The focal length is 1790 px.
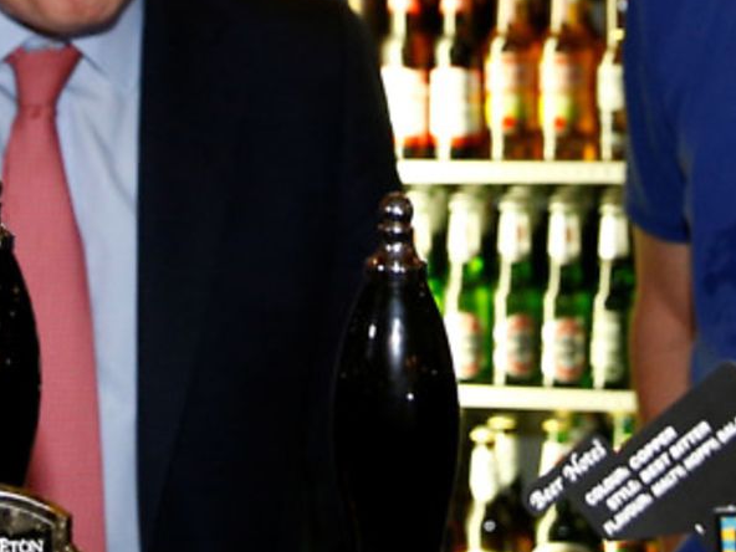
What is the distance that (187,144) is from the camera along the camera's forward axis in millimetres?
1477

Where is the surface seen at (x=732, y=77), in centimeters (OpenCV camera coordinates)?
(34, -18, 163)

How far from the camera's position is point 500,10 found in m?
3.05

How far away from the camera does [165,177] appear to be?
1444mm

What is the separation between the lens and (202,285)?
1409 mm

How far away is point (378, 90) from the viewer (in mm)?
1652

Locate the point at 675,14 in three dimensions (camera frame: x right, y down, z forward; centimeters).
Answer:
(30, -26, 173)

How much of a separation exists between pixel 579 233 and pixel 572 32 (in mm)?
349

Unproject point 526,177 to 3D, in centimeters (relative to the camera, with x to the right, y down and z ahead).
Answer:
(25, -16, 281)

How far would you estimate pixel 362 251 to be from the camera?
5.03 feet

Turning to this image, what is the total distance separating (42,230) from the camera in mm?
1381

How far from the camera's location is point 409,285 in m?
0.85

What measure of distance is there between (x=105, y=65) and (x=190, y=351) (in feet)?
1.01

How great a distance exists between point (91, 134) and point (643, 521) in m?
0.80

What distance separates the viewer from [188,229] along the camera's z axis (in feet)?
4.68
